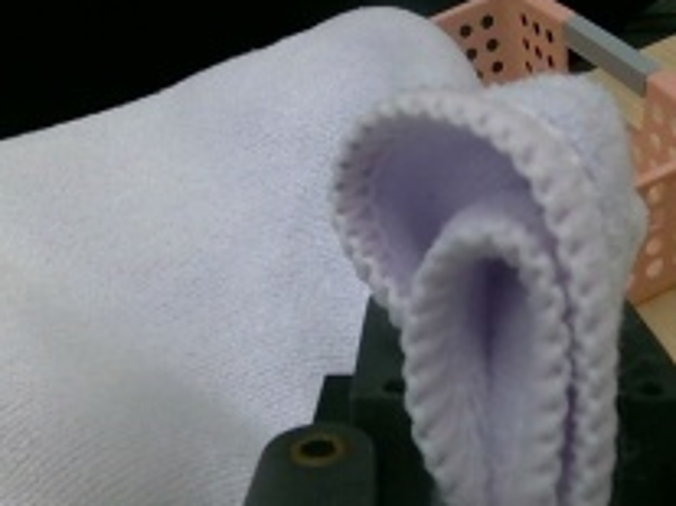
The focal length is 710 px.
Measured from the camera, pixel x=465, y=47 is 44 cm away.
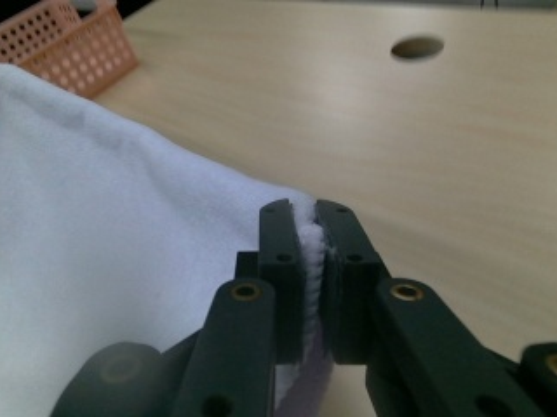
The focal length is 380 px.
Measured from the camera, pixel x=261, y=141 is 34 cm away.
